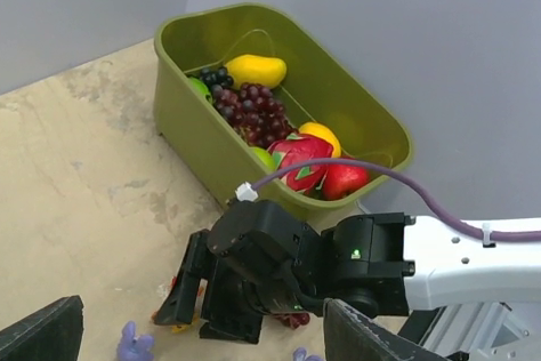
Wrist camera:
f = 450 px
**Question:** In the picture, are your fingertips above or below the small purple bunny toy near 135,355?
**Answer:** above

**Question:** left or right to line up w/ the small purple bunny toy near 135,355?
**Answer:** left

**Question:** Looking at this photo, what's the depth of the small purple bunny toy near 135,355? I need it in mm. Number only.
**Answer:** 500

